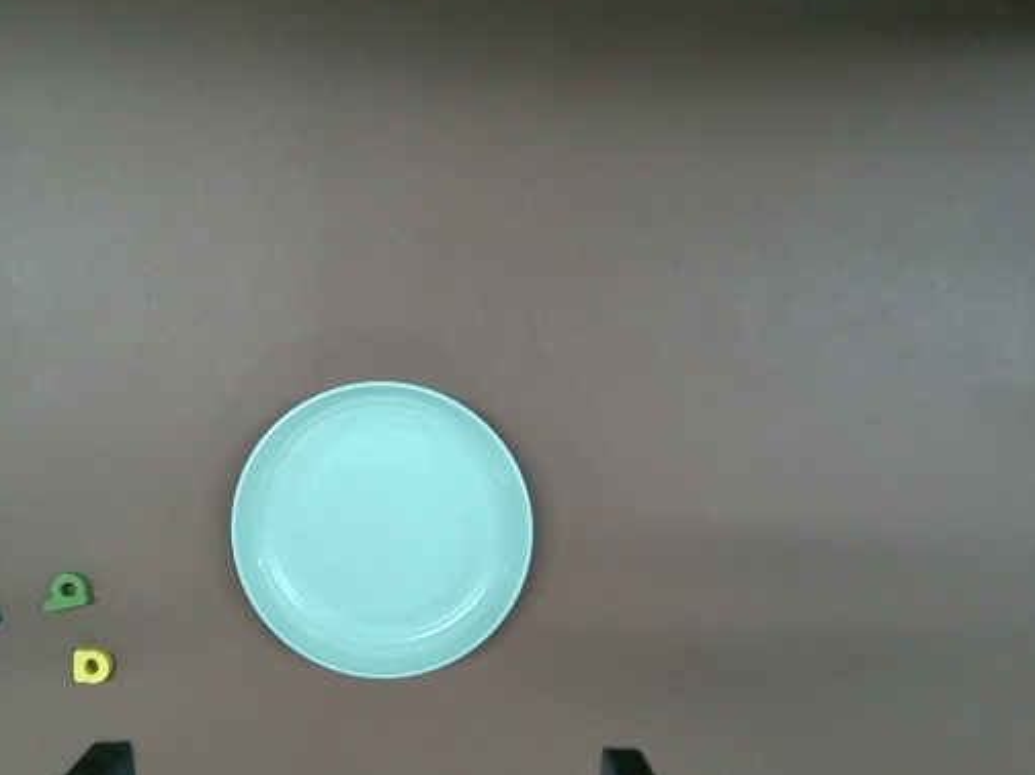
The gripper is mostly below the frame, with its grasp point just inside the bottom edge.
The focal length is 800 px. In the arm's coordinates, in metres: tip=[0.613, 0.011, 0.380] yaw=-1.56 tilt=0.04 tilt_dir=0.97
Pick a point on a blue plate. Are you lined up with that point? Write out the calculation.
Blue plate: pixel (384, 505)
Going straight down, the gripper lands at: (422, 511)
Error right in the picture ~ -0.026 m
Error up in the picture ~ 0.005 m
Picture right, in the arm's axes = (cos(yaw), sin(yaw)) = (cos(-1.56), sin(-1.56)) = (0.011, -1.000)
Picture up, in the arm's axes = (-sin(yaw), cos(yaw)) = (1.000, 0.011)
Move = error right * picture right + error up * picture up = -0.026 * (0.011, -1.000) + 0.005 * (1.000, 0.011) = (0.005, 0.026) m
Goal = tip + move = (0.613, 0.011) + (0.005, 0.026) = (0.618, 0.037) m
Distance to move = sqrt(0.005**2 + 0.026**2) = 0.026 m
Lined up (within 0.02 m)? 0.026 >= 0.02, so no
